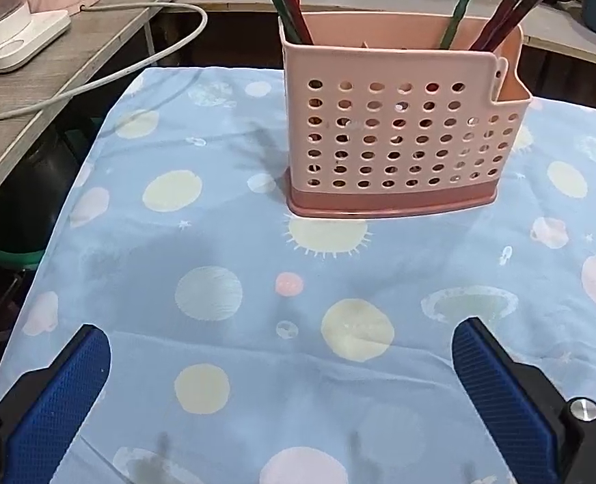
Measured from the camera, the blue dotted tablecloth at 250,413 is 23.9 cm away.
Measured from the camera, the point at 415,325 is 27.5 cm away.
Measured from the camera, the pink perforated utensil holder at 397,123 is 27.3 cm away.
Measured from the camera, the point at 327,84 is 24.7 cm away.
Measured from the camera, the point at 103,303 is 28.5 cm away.
Measured from the camera, the point at 59,204 is 54.2 cm away.
A string stretched from the blue dotted tablecloth at 250,413 to the pink perforated utensil holder at 397,123 would measure 21.0 cm.
The depth at the point at 309,243 is 32.1 cm.
